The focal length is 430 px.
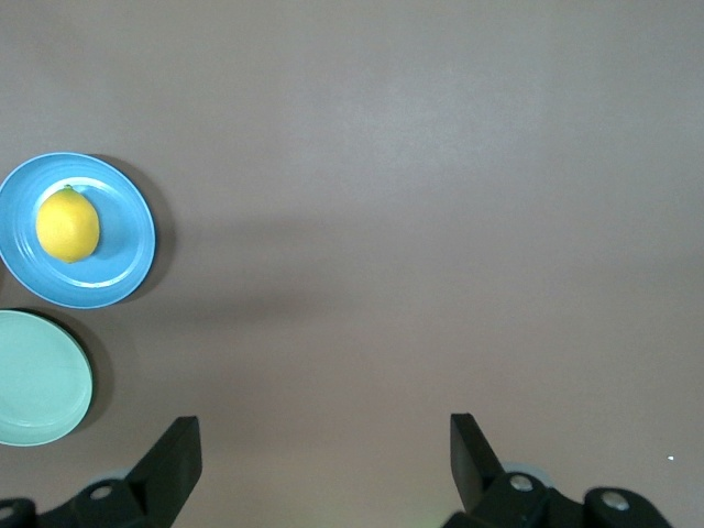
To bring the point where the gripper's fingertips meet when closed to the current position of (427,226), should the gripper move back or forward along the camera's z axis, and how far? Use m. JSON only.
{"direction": "forward", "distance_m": 0.399}

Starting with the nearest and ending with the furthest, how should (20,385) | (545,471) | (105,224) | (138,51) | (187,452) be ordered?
(187,452) < (138,51) < (105,224) < (20,385) < (545,471)

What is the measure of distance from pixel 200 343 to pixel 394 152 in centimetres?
37.0

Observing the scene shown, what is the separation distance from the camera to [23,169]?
1.696 ft

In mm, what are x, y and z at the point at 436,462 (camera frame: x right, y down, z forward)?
(122, 295, 634)

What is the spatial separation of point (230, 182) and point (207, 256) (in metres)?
0.10

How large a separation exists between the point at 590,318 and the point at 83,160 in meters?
0.70

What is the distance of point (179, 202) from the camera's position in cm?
55.2

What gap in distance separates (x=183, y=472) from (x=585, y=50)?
613mm

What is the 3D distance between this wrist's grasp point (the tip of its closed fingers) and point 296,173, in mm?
427

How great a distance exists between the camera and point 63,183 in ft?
1.76

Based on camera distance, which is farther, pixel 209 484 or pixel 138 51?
pixel 209 484

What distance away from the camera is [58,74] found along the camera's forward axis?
516 millimetres

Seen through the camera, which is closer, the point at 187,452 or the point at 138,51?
the point at 187,452

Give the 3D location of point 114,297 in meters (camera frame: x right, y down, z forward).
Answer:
(-0.315, 0.042, 0.555)

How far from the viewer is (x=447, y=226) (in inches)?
22.18

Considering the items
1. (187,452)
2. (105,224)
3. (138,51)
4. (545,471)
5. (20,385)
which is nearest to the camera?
(187,452)

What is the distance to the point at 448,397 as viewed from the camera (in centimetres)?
61.4

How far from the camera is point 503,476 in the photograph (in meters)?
0.11

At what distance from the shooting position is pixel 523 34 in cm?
51.6

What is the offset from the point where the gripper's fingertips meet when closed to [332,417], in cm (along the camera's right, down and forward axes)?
(-2.1, 16.0, 45.2)

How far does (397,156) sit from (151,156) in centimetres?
31.4

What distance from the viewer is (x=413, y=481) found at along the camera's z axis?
2.098 ft

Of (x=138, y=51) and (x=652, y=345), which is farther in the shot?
(x=652, y=345)

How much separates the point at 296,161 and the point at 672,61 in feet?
1.59

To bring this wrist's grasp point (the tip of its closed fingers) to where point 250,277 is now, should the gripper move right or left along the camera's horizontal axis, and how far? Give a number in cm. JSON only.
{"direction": "left", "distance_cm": 13.0}

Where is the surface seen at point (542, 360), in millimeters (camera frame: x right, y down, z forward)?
(269, 135, 605)
